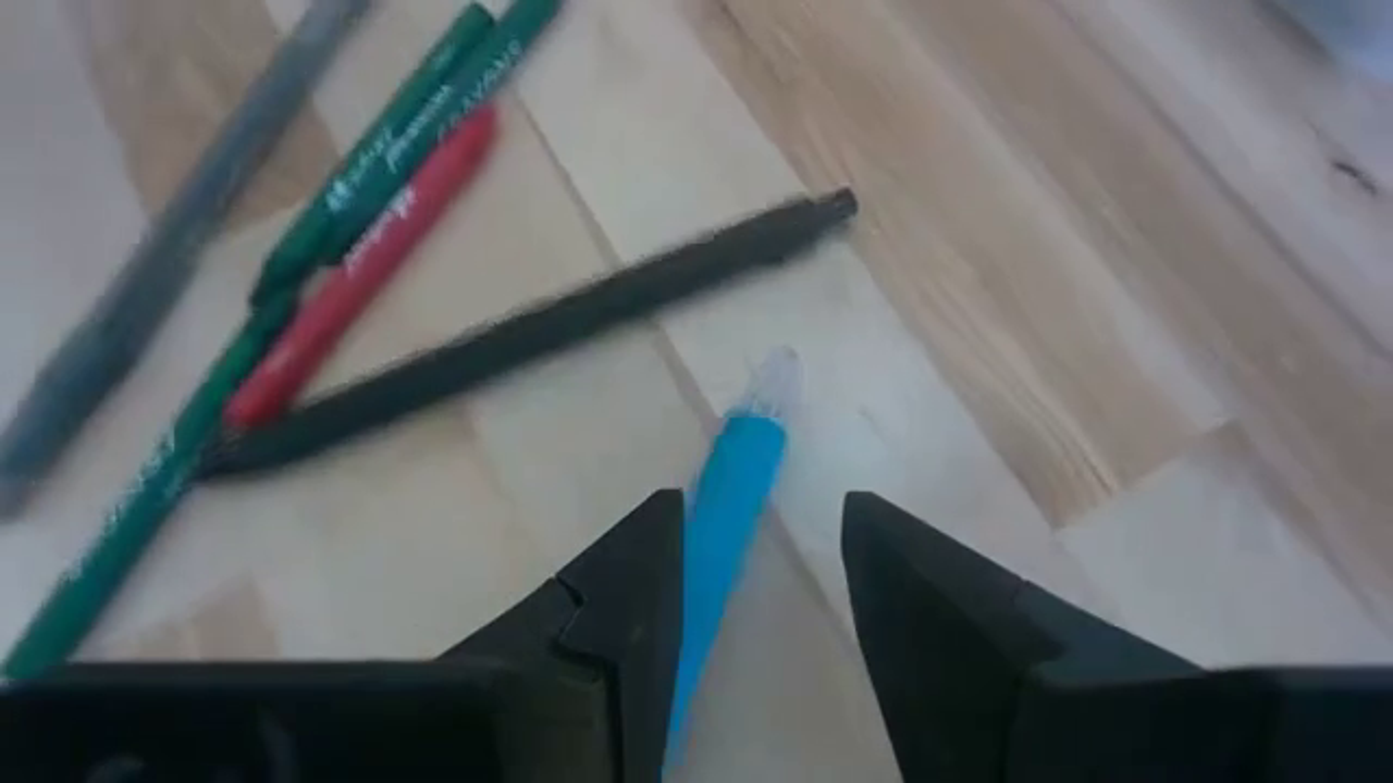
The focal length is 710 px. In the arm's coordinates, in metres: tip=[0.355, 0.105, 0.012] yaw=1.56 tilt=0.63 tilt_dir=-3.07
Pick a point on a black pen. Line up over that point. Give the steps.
Black pen: at (534, 329)
Spot straight below the gripper: (763, 527)
Error right in the picture: about -0.045 m
Error up in the picture: about 0.040 m
Picture right, in the arm's axes = (cos(yaw), sin(yaw)) = (cos(1.56), sin(1.56)) = (0.011, 1.000)
Picture up, in the arm's axes = (-sin(yaw), cos(yaw)) = (-1.000, 0.011)
Move = error right * picture right + error up * picture up = -0.045 * (0.011, 1.000) + 0.040 * (-1.000, 0.011) = (-0.040, -0.045) m
Goal = tip + move = (0.355, 0.105) + (-0.040, -0.045) = (0.315, 0.060) m
Distance to move = sqrt((-0.040)^2 + (-0.045)^2) = 0.060 m
Lined up before moving (within 0.02 m)? 0.060 >= 0.02, so no
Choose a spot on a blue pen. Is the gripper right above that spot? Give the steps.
Blue pen: at (715, 529)
Spot straight below the gripper: (763, 527)
Error right in the picture: about -0.009 m
Error up in the picture: about -0.001 m
Picture right, in the arm's axes = (cos(yaw), sin(yaw)) = (cos(1.56), sin(1.56)) = (0.011, 1.000)
Picture up, in the arm's axes = (-sin(yaw), cos(yaw)) = (-1.000, 0.011)
Move = error right * picture right + error up * picture up = -0.009 * (0.011, 1.000) + (-0.001) * (-1.000, 0.011) = (0.001, -0.009) m
Goal = tip + move = (0.355, 0.105) + (0.001, -0.009) = (0.356, 0.096) m
Distance to move = sqrt(0.001^2 + (-0.009)^2) = 0.009 m
Lined up (within 0.02 m)? 0.009 < 0.02, so yes
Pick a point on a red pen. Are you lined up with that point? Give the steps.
Red pen: at (360, 266)
Spot straight below the gripper: (763, 527)
Error right in the picture: about -0.086 m
Error up in the picture: about 0.055 m
Picture right, in the arm's axes = (cos(yaw), sin(yaw)) = (cos(1.56), sin(1.56)) = (0.011, 1.000)
Picture up, in the arm's axes = (-sin(yaw), cos(yaw)) = (-1.000, 0.011)
Move = error right * picture right + error up * picture up = -0.086 * (0.011, 1.000) + 0.055 * (-1.000, 0.011) = (-0.056, -0.085) m
Goal = tip + move = (0.355, 0.105) + (-0.056, -0.085) = (0.299, 0.020) m
Distance to move = sqrt((-0.056)^2 + (-0.085)^2) = 0.102 m
Lined up (within 0.02 m)? 0.102 >= 0.02, so no
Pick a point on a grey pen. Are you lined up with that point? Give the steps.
Grey pen: at (175, 235)
Spot straight below the gripper: (763, 527)
Error right in the picture: about -0.132 m
Error up in the picture: about 0.065 m
Picture right, in the arm's axes = (cos(yaw), sin(yaw)) = (cos(1.56), sin(1.56)) = (0.011, 1.000)
Picture up, in the arm's axes = (-sin(yaw), cos(yaw)) = (-1.000, 0.011)
Move = error right * picture right + error up * picture up = -0.132 * (0.011, 1.000) + 0.065 * (-1.000, 0.011) = (-0.066, -0.131) m
Goal = tip + move = (0.355, 0.105) + (-0.066, -0.131) = (0.289, -0.026) m
Distance to move = sqrt((-0.066)^2 + (-0.131)^2) = 0.147 m
Lined up (within 0.02 m)? 0.147 >= 0.02, so no
